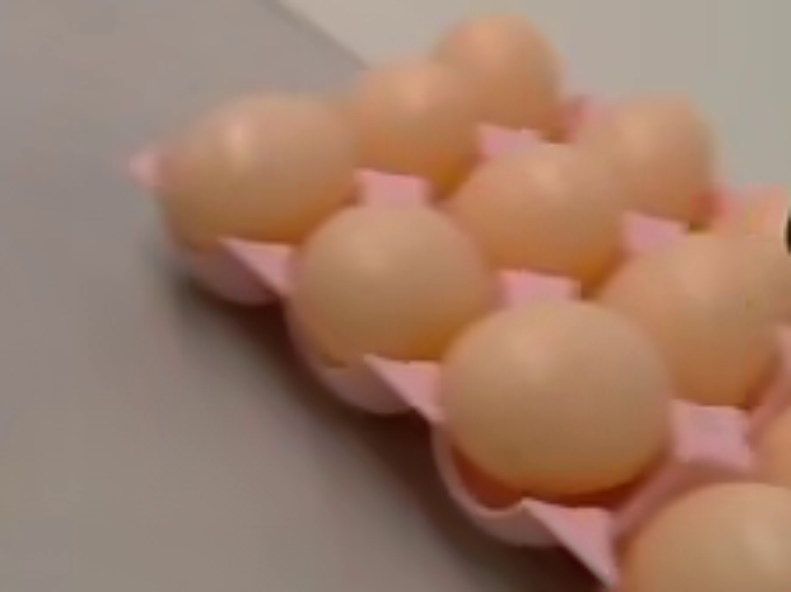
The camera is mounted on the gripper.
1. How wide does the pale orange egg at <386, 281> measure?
Something like 44 millimetres.
